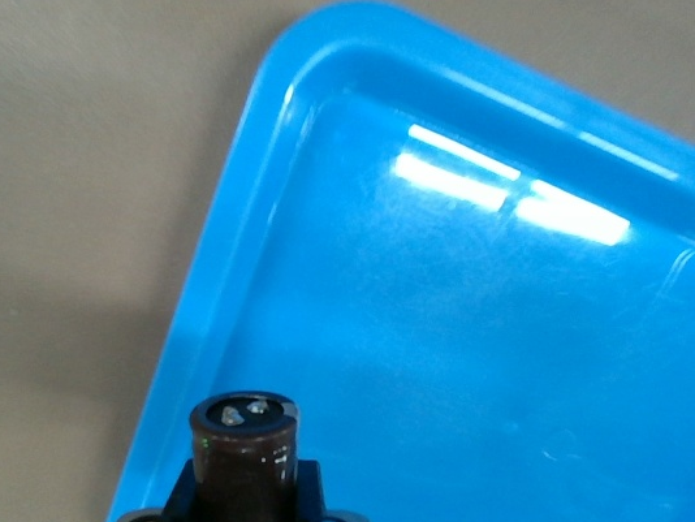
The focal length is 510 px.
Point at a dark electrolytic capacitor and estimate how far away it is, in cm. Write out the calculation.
Location: (242, 431)
Endpoints: (201, 507), (293, 507)
Size in pixels = 293 - 201 = 92 px
Real size ~ 2.4 cm
Depth = focal length * real size / size in pixels = 510 * 2.4 / 92 = 13.3 cm
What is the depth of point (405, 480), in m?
0.25
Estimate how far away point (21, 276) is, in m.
0.20
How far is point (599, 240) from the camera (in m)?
0.21
